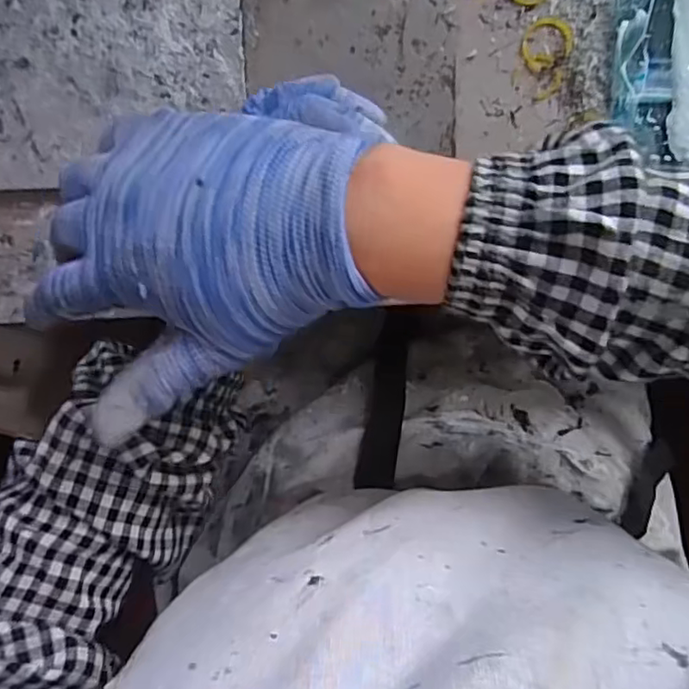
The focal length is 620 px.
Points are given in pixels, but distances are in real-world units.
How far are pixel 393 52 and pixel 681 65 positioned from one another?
0.168 m

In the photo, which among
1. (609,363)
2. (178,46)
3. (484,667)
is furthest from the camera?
(178,46)

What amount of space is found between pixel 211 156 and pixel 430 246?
0.093 m

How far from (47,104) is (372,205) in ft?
0.784

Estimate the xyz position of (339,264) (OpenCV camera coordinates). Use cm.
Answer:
(-0.2, -2.9, 22.5)

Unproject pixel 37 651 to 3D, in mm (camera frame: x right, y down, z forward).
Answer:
(-140, 140, 291)

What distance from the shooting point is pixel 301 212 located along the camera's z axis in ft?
0.745

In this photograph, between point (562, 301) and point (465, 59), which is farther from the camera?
point (465, 59)

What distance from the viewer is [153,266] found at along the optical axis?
0.237 m

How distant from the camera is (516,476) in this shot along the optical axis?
39.4 centimetres

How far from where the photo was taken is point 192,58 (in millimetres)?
349

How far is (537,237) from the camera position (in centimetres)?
21.4

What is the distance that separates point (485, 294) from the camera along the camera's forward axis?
0.225 meters

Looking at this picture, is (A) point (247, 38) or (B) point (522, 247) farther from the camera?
(A) point (247, 38)

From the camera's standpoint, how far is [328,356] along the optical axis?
46.7cm

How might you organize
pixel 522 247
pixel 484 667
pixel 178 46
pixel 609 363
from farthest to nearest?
pixel 178 46, pixel 609 363, pixel 522 247, pixel 484 667

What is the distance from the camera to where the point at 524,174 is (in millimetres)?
225

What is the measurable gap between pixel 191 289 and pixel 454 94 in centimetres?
22.0

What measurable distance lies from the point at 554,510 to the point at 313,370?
0.220 meters

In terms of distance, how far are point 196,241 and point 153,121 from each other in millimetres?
68

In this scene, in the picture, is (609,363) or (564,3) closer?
(609,363)

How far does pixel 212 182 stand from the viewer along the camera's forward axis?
23.7cm

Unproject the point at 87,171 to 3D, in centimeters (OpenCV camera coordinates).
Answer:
(-10.8, -7.3, 26.1)
